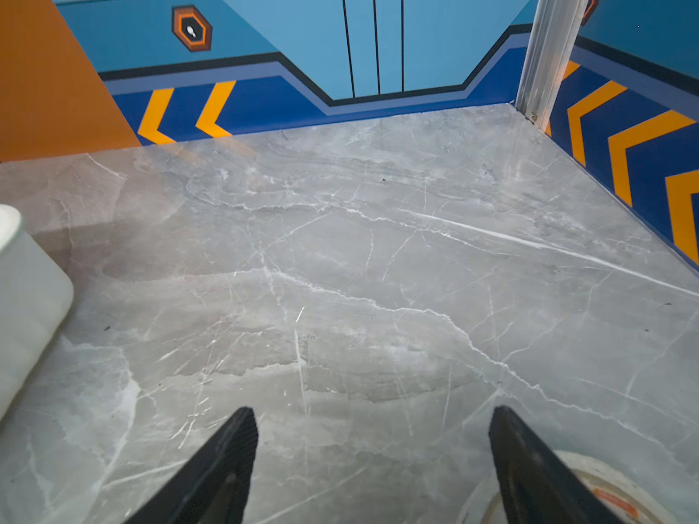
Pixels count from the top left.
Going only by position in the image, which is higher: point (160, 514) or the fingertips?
the fingertips
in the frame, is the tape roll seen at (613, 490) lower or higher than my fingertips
lower
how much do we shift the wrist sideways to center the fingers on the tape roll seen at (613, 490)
9.5 cm right
